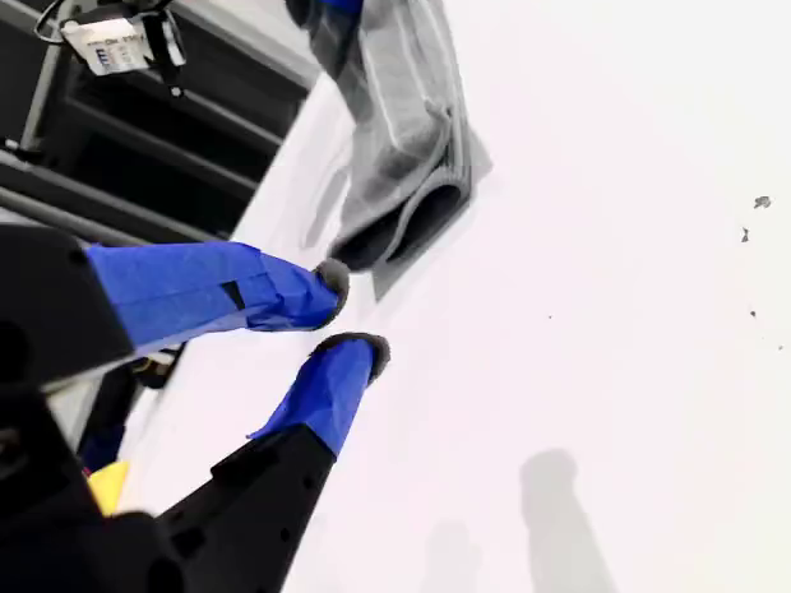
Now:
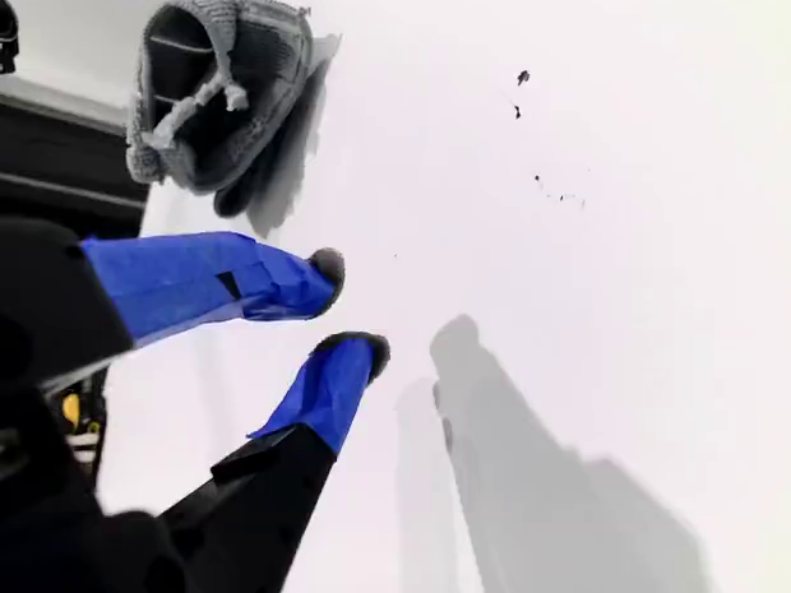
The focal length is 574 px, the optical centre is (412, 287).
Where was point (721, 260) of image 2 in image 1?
out of view
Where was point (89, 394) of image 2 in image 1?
hidden
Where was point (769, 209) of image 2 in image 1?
out of view
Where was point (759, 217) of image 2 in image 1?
out of view
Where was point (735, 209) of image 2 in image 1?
out of view
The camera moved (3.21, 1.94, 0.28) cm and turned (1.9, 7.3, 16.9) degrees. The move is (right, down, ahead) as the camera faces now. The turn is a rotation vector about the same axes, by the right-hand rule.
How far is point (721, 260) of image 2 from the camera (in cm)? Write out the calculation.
Match in image 1: out of view, so can't triangulate
Estimated depth: about 10.1 cm
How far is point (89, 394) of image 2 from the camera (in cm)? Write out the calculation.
Match in image 1: hidden, so can't triangulate
Estimated depth: about 83.6 cm
